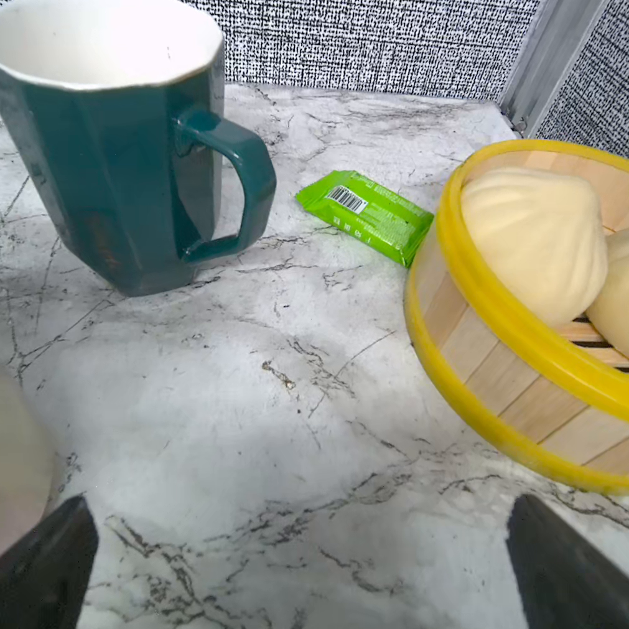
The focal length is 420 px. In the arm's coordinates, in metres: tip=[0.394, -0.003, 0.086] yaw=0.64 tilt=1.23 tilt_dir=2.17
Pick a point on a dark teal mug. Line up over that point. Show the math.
Dark teal mug: pixel (99, 64)
Spot straight below the gripper: (281, 593)
Offset right in the picture ~ -0.093 m
Offset up in the picture ~ 0.161 m
Picture right, in the arm's axes = (cos(yaw), sin(yaw)) = (cos(0.64), sin(0.64)) = (0.802, 0.597)
Picture up, in the arm's axes = (-sin(yaw), cos(yaw)) = (-0.597, 0.802)
Move = offset right * picture right + offset up * picture up = -0.093 * (0.802, 0.597) + 0.161 * (-0.597, 0.802) = (-0.171, 0.074) m
Goal = tip + move = (0.394, -0.003) + (-0.171, 0.074) = (0.223, 0.071) m
Length of the move = sqrt((-0.171)**2 + 0.074**2) = 0.186 m
Lined up before the move (within 0.02 m)? 0.186 >= 0.02, so no
